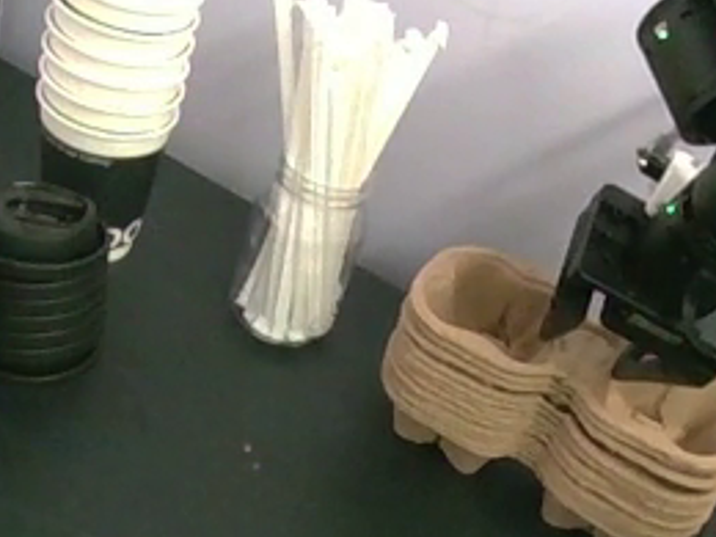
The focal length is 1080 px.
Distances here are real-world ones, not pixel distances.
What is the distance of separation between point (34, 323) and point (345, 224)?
197 mm

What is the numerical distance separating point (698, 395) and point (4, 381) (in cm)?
40.7

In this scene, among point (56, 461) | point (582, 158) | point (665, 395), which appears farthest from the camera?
point (582, 158)

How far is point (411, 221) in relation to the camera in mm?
855

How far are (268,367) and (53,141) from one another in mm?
196

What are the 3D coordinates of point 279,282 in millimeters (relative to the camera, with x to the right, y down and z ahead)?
(-50, 10, 696)

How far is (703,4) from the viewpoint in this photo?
0.498 m

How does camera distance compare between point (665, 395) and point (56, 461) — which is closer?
point (56, 461)

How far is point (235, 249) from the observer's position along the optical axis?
2.601ft

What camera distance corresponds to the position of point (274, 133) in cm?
87.9

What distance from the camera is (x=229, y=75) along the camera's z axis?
877 mm

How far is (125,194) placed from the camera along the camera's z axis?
27.66 inches

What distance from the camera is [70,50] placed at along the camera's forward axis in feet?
2.117

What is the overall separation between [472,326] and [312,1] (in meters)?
0.222

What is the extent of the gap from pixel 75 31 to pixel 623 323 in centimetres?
35.3

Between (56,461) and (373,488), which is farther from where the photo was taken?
(373,488)

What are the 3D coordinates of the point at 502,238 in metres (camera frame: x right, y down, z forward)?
(0.110, -0.022, 0.825)

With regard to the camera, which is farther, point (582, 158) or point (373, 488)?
point (582, 158)

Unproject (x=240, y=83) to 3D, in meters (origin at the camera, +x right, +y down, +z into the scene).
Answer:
(-0.093, -0.145, 0.877)

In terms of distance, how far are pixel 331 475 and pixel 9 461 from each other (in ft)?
0.607

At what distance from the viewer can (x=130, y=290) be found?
72.2 cm

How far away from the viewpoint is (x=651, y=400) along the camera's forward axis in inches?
24.48

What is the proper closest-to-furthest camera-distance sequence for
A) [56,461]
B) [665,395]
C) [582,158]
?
1. [56,461]
2. [665,395]
3. [582,158]
